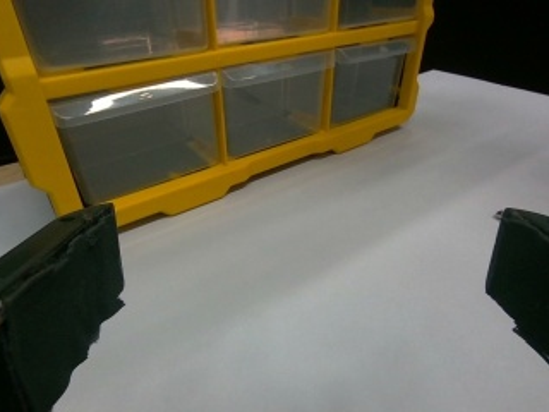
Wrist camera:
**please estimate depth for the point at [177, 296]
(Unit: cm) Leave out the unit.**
23.8

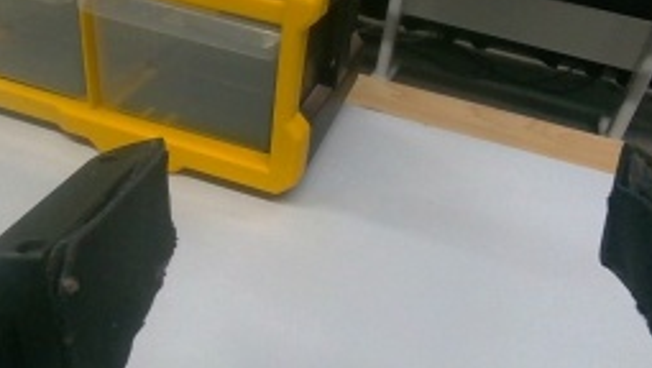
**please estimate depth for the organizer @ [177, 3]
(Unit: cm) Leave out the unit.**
27.9

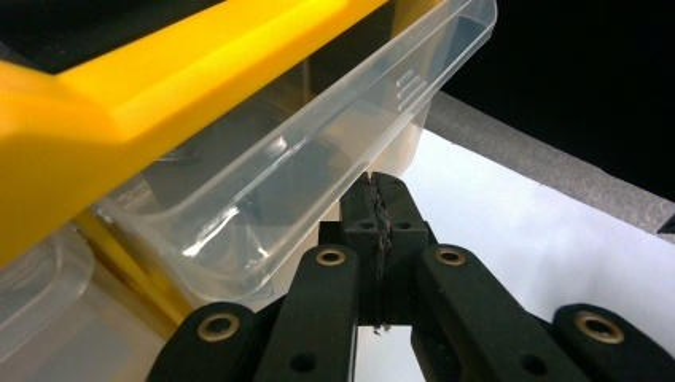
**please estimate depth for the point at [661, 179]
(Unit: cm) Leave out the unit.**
110.3

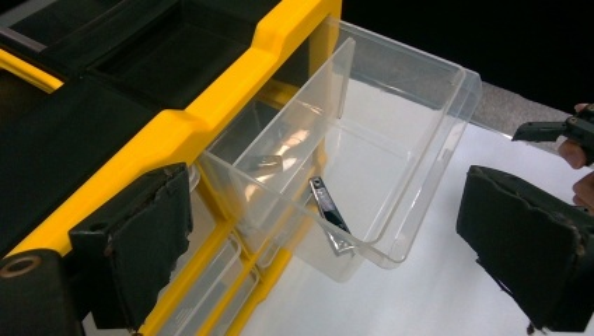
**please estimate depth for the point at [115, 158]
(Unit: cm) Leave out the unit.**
11.0

